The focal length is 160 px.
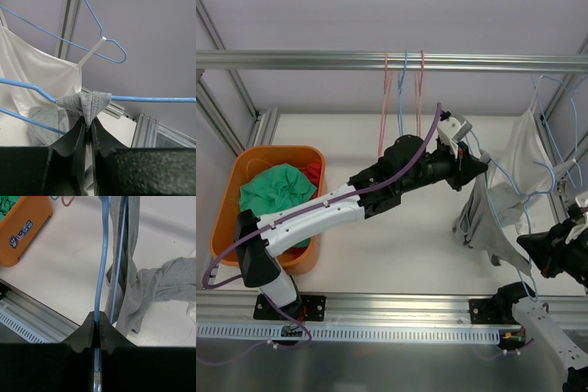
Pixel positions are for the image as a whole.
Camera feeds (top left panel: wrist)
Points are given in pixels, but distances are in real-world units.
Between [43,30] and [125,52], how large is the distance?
1.049 feet

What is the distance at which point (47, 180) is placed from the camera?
3.8cm

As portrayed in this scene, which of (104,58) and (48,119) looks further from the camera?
(104,58)

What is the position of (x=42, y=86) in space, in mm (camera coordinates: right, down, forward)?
(-170, -34, 481)

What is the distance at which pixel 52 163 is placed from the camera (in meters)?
0.040

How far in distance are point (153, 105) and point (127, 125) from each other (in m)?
0.135

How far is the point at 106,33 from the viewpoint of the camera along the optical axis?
522mm

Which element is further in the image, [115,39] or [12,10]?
[12,10]

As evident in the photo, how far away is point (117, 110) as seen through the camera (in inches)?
25.26

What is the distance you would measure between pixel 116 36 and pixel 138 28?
7.3cm

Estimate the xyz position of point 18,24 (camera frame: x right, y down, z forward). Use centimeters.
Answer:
(-32.5, -30.0, 63.9)

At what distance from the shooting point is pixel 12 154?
0.032 meters

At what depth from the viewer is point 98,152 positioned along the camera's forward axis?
6.7cm

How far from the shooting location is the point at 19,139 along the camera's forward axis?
1.564 ft

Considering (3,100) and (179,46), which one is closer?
(179,46)

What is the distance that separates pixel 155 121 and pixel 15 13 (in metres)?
0.725

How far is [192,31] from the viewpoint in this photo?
1.448ft
